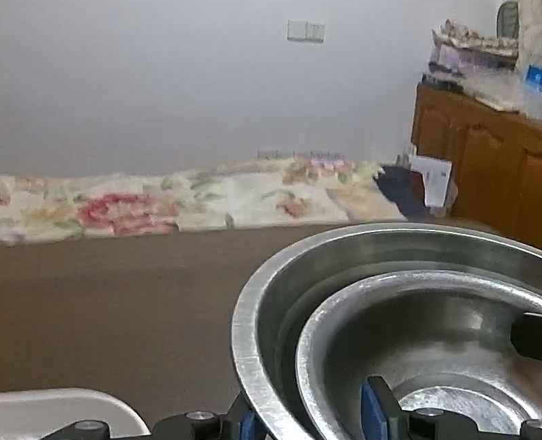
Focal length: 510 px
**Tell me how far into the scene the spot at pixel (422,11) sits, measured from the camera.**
About 220 cm.

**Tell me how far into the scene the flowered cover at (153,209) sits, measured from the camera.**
About 124 cm.

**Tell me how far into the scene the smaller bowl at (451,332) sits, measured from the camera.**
About 21 cm.

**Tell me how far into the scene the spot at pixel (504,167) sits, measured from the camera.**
About 174 cm.

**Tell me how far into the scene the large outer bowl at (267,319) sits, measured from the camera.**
About 17 cm.

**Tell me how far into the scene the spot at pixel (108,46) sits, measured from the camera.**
About 196 cm.

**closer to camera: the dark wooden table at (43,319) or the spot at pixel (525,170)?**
The dark wooden table at (43,319).

